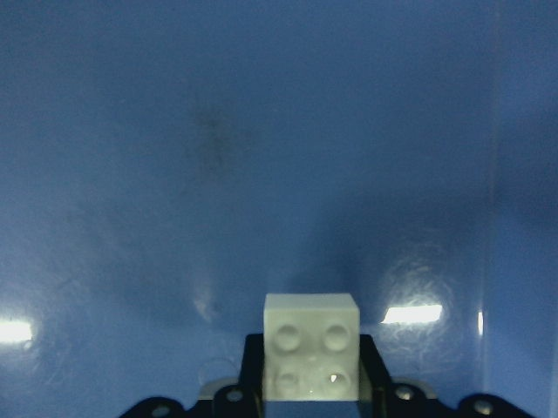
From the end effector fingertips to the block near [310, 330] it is 2.9 centimetres.
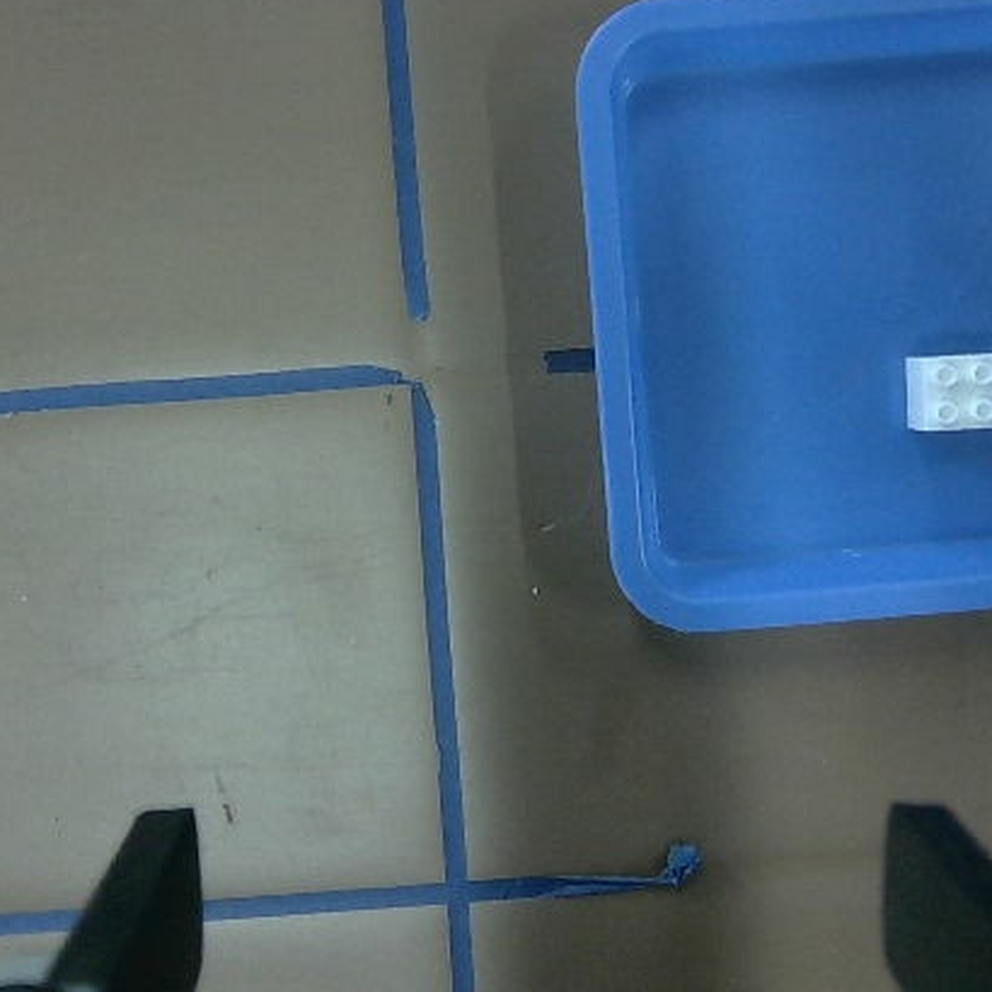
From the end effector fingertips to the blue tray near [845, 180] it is 40.3 centimetres.
